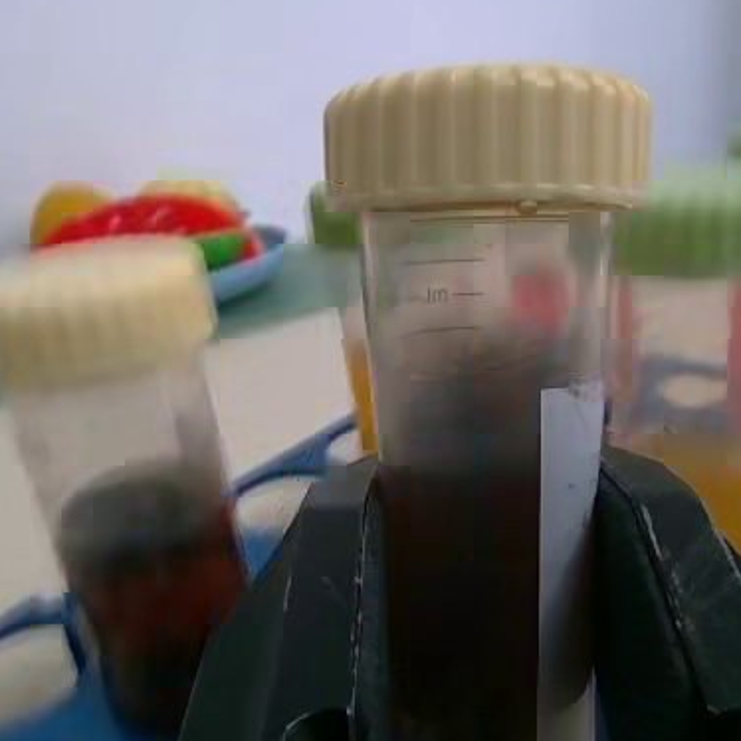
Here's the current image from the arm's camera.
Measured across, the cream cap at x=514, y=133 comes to 0.012 meters.
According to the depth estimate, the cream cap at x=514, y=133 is 0.070 meters from the camera.
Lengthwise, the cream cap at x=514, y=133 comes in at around 0.032 meters.
